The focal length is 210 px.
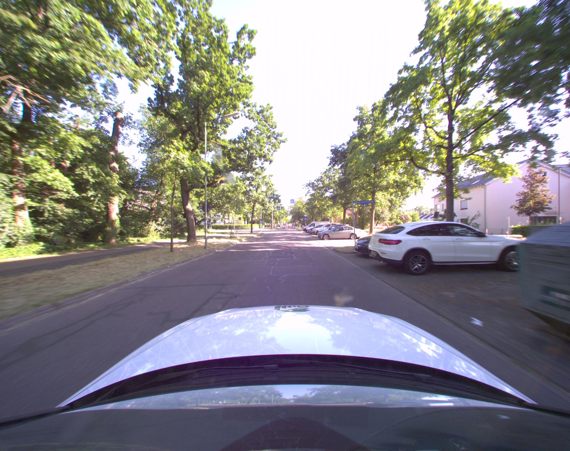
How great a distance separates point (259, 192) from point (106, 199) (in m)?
21.9

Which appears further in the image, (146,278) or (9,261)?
(9,261)

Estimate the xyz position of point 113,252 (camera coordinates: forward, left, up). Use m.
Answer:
(11.17, 9.19, -1.48)

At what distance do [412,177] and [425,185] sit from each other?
3.68m

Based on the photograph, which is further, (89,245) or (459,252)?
(89,245)

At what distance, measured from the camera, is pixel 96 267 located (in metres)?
7.52

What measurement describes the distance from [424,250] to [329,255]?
4.53 m

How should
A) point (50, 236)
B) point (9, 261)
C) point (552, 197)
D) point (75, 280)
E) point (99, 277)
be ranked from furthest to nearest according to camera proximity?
point (552, 197), point (50, 236), point (9, 261), point (99, 277), point (75, 280)

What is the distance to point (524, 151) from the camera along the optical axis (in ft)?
35.3

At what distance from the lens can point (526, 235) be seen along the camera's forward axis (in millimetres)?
3155

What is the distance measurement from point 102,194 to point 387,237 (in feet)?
52.4

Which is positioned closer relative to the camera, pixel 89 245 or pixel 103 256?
pixel 103 256

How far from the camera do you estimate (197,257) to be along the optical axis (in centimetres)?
1090

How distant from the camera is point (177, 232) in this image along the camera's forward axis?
86.9 feet

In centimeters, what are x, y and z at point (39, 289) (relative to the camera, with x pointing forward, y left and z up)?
(492, 577, -147)

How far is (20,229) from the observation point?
10129mm

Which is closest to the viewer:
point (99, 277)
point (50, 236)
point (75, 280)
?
point (75, 280)

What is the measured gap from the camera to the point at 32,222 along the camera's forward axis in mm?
10548

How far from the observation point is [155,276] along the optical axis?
6996mm

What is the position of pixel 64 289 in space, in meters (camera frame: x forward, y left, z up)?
(4.99, 5.24, -1.51)

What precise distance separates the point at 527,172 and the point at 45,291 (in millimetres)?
43861

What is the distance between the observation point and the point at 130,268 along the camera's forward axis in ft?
23.9

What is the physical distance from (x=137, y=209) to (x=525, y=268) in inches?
1313
